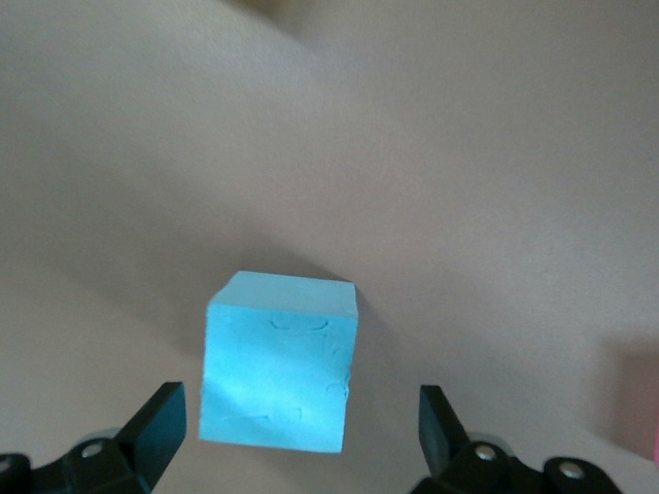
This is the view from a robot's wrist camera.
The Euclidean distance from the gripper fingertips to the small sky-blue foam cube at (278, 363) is 0.018 m.
